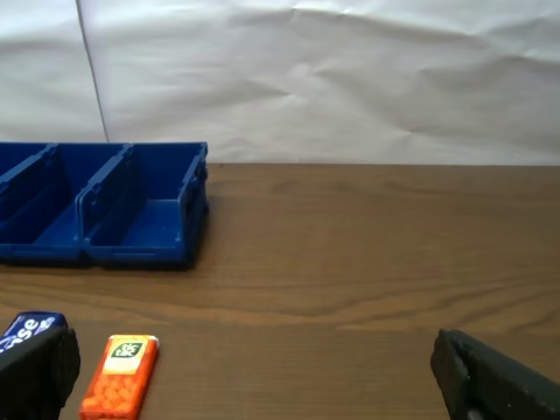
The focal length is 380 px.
(1) You're looking through the wrist camera. How would you move to aim straight at the orange box @ column 114, row 396?
Solution: 4 inches to the left, 6 inches down
(2) How far past the fingertips, in the pointing direction, is the blue tray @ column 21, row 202?
Solution: roughly 11 inches
(3) From the fingertips, how far forward (along the gripper axis) is the orange box @ column 114, row 396?
Solution: roughly 3 inches
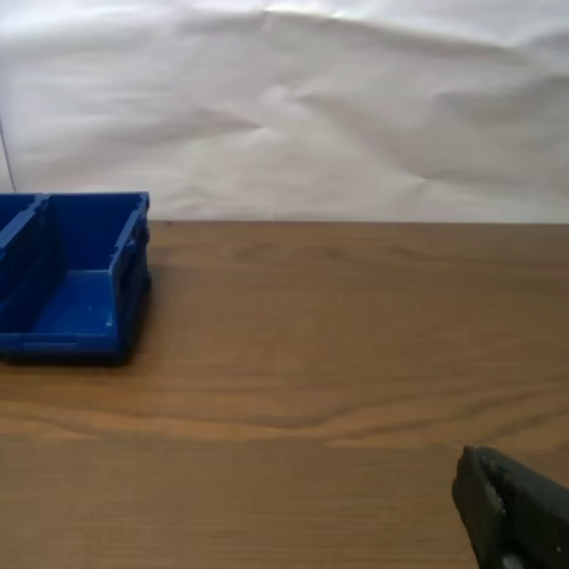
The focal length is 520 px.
(4) How far past the fingertips, in the pointing direction, is the blue tray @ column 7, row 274?
Solution: roughly 11 inches
